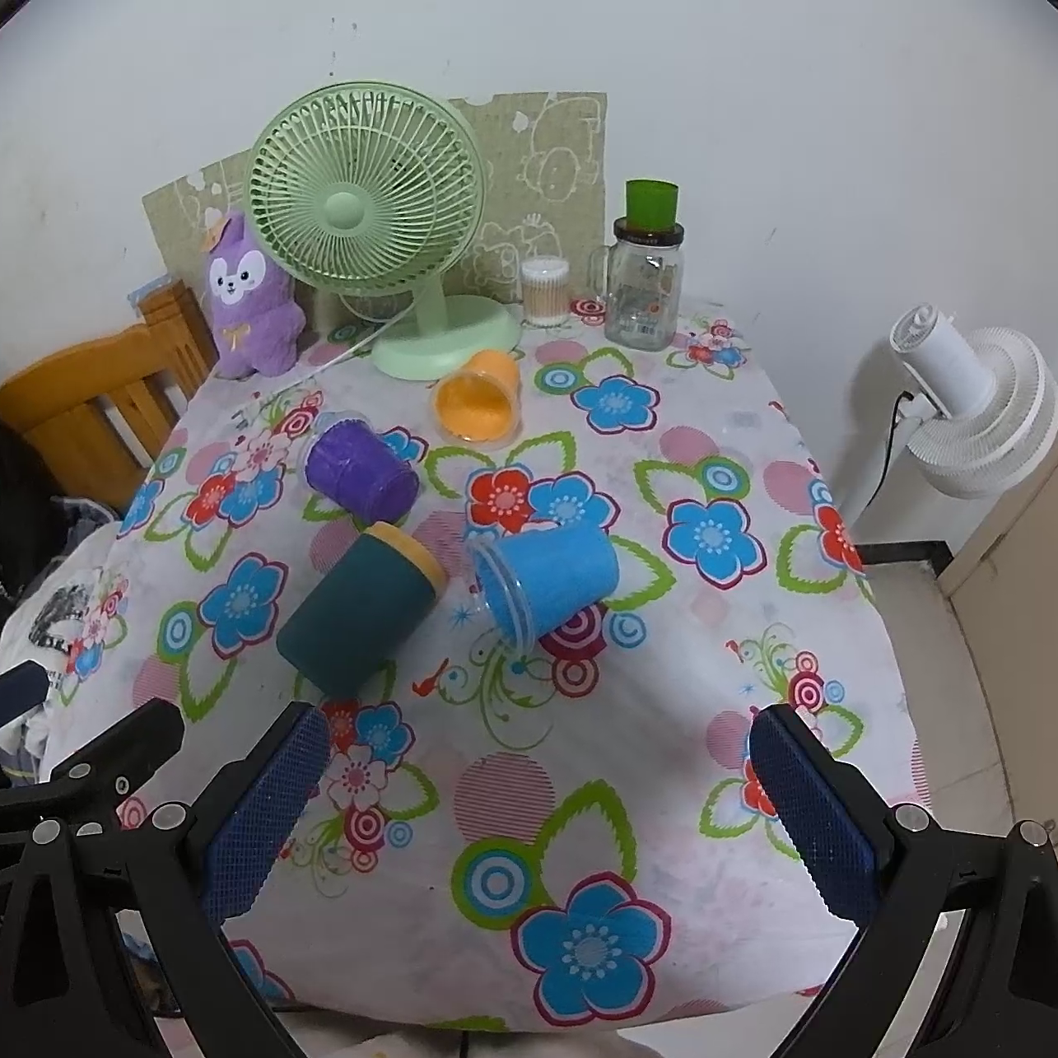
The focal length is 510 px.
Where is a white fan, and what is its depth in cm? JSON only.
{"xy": [965, 440], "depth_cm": 49.8}
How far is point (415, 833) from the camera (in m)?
0.26
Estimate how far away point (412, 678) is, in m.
0.32
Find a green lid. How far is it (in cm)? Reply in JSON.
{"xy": [650, 198], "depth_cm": 38.9}
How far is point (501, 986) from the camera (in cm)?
20.7
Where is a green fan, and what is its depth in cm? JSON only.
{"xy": [366, 184], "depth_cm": 29.6}
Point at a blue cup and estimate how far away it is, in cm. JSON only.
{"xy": [535, 577], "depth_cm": 28.4}
